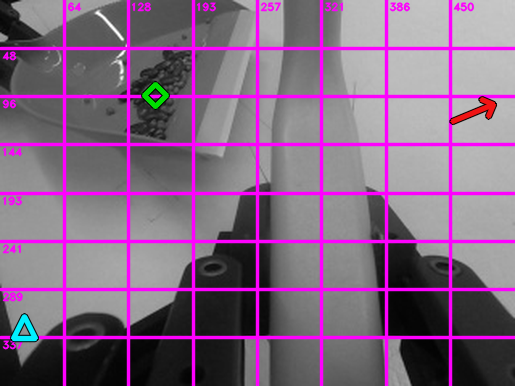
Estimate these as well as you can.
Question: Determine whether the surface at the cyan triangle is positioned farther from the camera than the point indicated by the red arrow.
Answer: No.

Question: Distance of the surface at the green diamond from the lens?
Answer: Close to 26 cm.

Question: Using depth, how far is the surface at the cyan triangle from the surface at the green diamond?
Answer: It comes to 17 cm.

